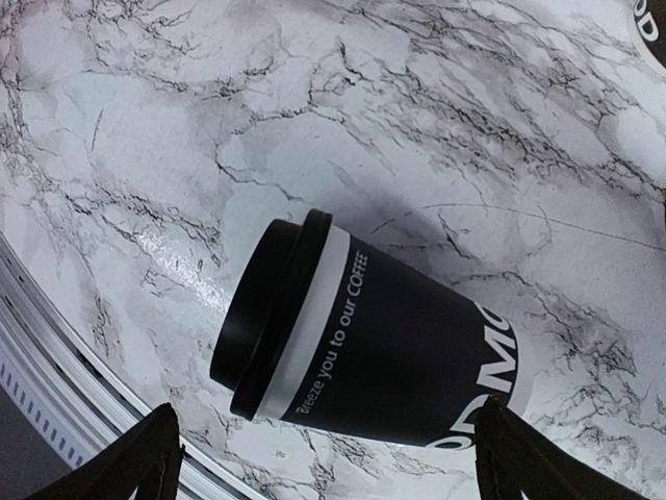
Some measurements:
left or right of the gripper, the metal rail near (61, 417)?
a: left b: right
a
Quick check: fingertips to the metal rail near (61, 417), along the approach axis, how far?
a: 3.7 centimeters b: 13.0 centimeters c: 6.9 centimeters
c
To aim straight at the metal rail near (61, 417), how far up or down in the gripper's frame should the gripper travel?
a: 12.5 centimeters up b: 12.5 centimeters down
b
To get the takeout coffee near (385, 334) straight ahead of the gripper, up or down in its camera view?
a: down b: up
b
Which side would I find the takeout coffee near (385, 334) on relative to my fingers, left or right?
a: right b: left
a
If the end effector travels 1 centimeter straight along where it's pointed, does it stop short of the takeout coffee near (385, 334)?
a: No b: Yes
b
